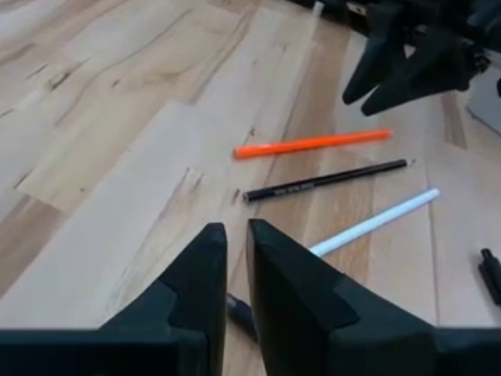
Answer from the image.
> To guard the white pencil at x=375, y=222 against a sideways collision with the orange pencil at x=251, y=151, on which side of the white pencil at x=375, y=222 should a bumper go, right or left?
left
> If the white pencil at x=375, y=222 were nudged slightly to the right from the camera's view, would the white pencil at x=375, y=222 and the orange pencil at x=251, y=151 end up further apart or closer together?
further apart
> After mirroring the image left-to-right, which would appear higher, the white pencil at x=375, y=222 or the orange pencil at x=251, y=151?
the orange pencil
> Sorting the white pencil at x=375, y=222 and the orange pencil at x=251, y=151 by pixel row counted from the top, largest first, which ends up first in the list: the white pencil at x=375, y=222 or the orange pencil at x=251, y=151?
the white pencil
